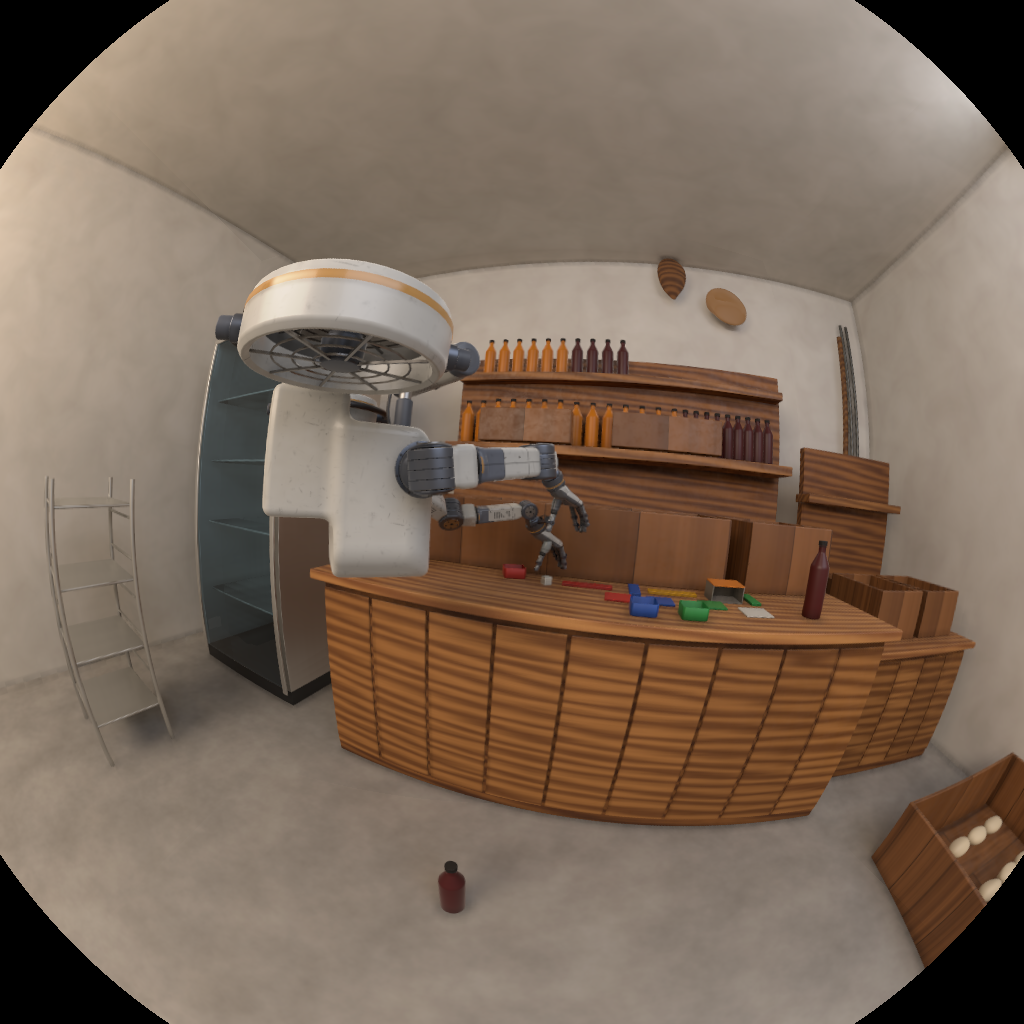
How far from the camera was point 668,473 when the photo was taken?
6.361 feet

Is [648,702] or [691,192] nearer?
[648,702]

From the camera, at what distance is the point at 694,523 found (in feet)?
4.193

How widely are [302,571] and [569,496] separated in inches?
51.73

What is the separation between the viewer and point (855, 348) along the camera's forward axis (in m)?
1.861

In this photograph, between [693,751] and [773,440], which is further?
[773,440]

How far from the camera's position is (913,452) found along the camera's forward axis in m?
1.367

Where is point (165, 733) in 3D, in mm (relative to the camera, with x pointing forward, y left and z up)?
(902, 1520, -972)

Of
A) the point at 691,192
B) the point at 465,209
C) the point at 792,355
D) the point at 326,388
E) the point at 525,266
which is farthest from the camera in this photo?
the point at 525,266

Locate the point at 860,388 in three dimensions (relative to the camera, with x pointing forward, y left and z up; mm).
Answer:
(1880, -2733, 969)

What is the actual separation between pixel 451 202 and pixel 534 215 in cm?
55.6

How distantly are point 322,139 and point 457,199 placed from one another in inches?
38.03

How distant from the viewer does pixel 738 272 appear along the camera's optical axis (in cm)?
208.3

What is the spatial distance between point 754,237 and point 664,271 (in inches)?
29.43

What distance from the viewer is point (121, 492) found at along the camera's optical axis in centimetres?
131.7

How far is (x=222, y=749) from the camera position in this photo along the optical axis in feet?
3.232

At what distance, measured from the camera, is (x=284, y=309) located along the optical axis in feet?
0.920

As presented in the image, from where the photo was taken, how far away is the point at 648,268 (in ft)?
7.545

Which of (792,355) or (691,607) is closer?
(691,607)

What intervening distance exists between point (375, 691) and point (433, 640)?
36.3cm

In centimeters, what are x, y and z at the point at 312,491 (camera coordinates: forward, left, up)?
(58.7, 35.0, 3.6)

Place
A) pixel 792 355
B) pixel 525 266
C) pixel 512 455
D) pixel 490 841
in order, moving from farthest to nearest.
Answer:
pixel 525 266 > pixel 792 355 > pixel 490 841 > pixel 512 455

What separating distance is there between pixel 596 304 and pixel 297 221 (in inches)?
91.86
